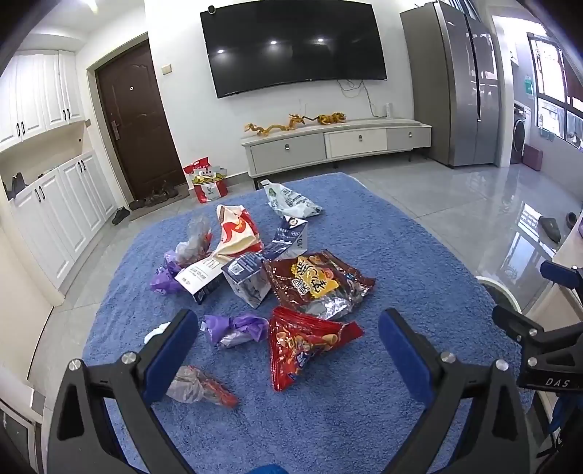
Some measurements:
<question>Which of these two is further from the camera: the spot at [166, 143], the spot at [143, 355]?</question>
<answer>The spot at [166, 143].</answer>
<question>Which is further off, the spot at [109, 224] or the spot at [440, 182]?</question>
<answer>The spot at [109, 224].</answer>
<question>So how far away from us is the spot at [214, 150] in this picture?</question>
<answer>1.75m.</answer>
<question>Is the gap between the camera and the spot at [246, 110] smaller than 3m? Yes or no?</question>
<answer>Yes.</answer>
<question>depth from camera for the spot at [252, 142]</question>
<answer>1.51m.</answer>
